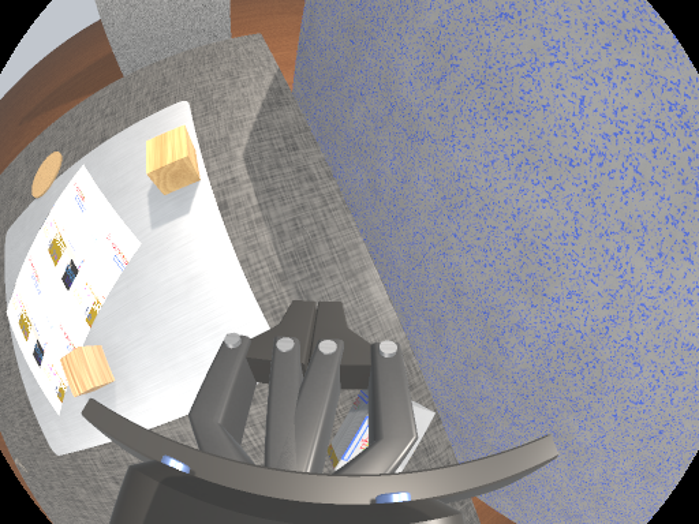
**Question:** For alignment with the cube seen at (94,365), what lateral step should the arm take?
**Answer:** Looks like 0.253 meters left.

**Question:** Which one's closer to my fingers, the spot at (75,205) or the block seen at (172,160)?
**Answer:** I'd say the block seen at (172,160).

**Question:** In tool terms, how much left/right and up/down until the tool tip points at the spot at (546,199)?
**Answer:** Roughly 0.163 meters right and 0.029 meters up.

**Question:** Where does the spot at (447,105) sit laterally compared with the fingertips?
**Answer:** 0.104 meters right, roughly.

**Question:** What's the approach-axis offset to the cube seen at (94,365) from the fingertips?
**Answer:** Approximately 0.007 meters.

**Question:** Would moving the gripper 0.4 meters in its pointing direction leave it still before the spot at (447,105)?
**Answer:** No.

